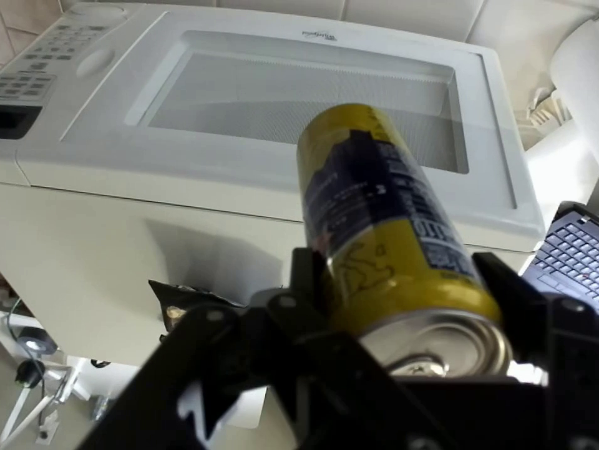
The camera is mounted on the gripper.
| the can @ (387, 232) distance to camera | 14.4 centimeters |
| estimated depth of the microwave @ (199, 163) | 36.7 centimeters |
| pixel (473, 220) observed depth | 35.4 centimeters |
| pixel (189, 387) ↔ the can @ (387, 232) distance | 7.8 centimeters |
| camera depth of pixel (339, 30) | 52.4 centimeters |
